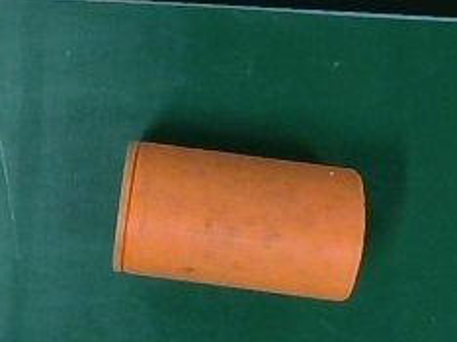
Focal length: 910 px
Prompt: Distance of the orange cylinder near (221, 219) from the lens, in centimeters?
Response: 30.6 centimeters

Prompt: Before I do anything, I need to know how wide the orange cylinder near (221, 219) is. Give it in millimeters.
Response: 44 millimeters

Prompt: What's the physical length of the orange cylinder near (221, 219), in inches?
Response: 3.2 inches

